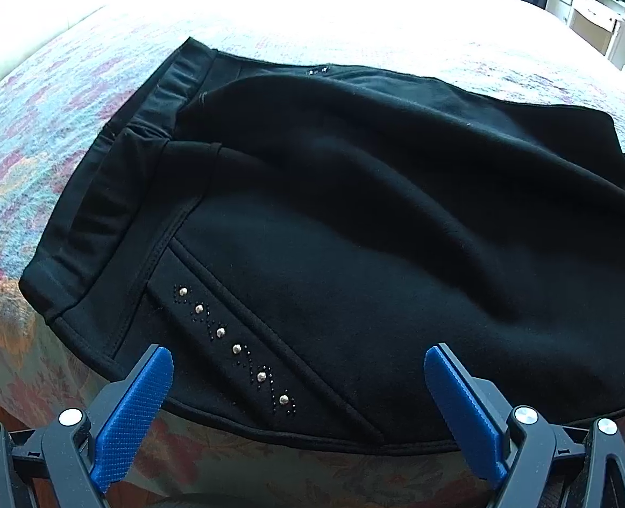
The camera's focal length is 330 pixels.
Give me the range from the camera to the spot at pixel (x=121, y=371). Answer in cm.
Approximately 15.2 centimetres.
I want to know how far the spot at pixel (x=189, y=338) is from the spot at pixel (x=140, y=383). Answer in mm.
Approximately 81 millimetres.
